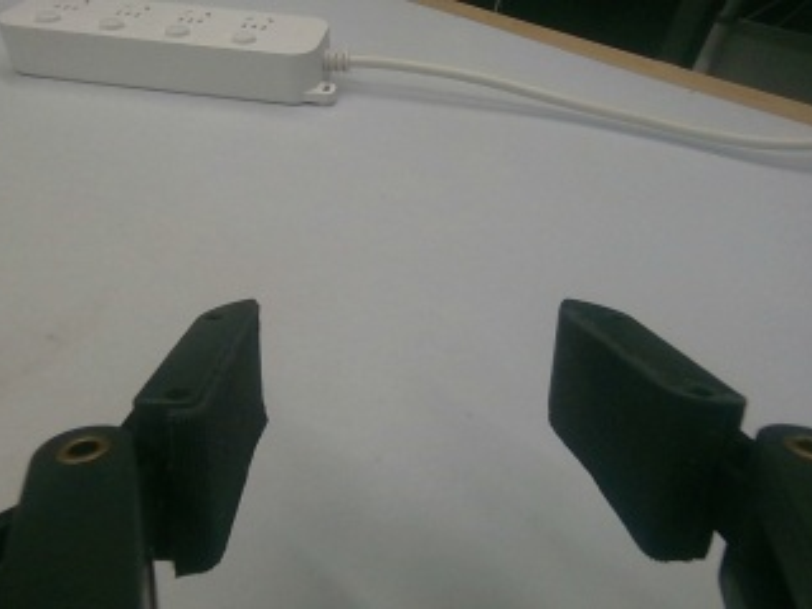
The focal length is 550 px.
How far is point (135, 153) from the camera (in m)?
0.294
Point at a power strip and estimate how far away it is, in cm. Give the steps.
Position in the image: (166, 49)
Endpoints: (2, 30), (325, 63)
Apparent size = sqrt((325 - 2)**2 + (63 - 30)**2) = 325 px
Actual size ~ 20.1 cm
Distance = focal length * actual size / apparent size = 550 * 20.1 / 325 = 34.0 cm
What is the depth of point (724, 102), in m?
0.386
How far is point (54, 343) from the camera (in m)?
0.198
